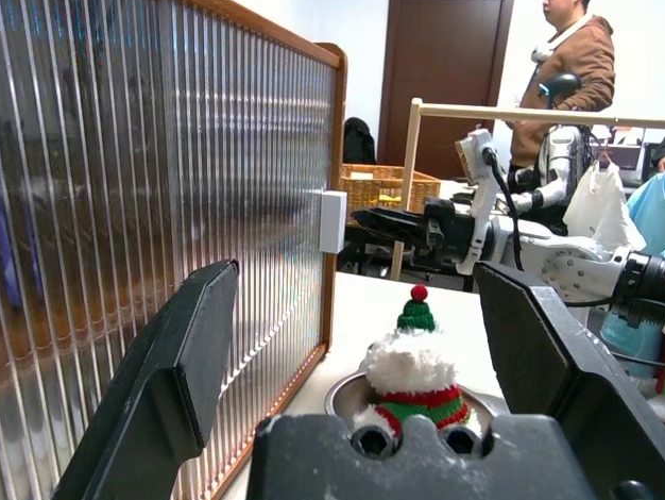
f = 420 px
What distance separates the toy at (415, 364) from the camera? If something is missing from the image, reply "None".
0.312 m.

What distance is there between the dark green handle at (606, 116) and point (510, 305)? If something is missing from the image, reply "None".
None

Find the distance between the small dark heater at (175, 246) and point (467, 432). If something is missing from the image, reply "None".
None

